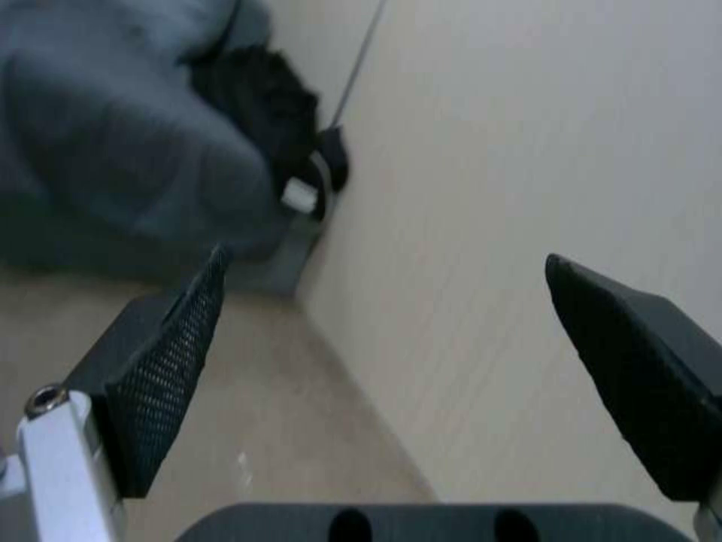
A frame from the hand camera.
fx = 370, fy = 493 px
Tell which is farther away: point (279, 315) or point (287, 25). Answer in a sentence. Depth comparison of point (279, 315) and point (287, 25): the farther is point (287, 25).
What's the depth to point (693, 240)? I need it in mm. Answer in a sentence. The z-distance from the camera to point (693, 240) is 581 millimetres.
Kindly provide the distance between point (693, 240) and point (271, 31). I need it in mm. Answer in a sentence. The distance from point (693, 240) to point (271, 31) is 1236 millimetres.
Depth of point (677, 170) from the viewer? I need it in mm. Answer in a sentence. Seen from the camera, point (677, 170) lies at a depth of 600 millimetres.
